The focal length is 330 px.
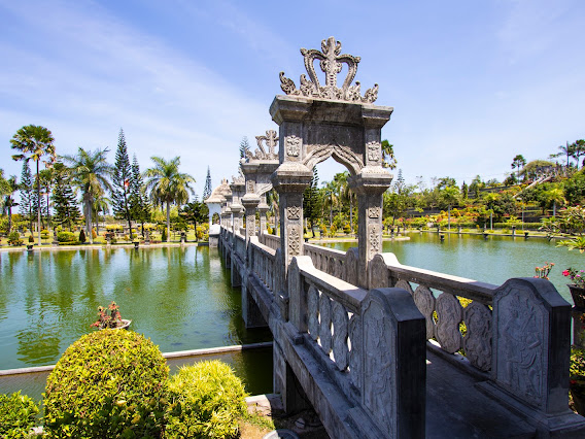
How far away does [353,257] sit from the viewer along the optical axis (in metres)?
6.02

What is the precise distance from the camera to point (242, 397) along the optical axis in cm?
484

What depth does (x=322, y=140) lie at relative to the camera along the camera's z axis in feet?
18.2

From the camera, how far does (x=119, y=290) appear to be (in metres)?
15.2

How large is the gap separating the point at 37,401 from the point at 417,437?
305 inches

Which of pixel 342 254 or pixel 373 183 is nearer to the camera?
pixel 373 183

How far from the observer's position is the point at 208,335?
32.2ft

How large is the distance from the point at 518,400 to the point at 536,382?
29 cm

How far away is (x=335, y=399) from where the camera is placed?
303 cm

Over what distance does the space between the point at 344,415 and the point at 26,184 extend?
231 feet

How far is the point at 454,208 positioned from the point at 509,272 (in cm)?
6315

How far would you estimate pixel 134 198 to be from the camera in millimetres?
43436

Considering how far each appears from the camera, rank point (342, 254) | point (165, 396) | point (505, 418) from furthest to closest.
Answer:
point (342, 254)
point (165, 396)
point (505, 418)

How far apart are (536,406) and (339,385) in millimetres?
1570

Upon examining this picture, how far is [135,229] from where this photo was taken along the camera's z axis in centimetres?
5123

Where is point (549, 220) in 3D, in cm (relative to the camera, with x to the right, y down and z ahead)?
(546, 1, 701)

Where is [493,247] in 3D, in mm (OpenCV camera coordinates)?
(17634, 2476, 28803)

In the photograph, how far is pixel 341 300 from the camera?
3173 millimetres

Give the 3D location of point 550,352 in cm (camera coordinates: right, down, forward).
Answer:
(181, 94, 232)

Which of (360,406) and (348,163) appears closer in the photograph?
(360,406)

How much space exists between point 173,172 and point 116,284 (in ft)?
80.1

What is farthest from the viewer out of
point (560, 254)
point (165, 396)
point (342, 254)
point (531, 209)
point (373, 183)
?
point (531, 209)

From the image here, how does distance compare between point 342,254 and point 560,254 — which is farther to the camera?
point 560,254
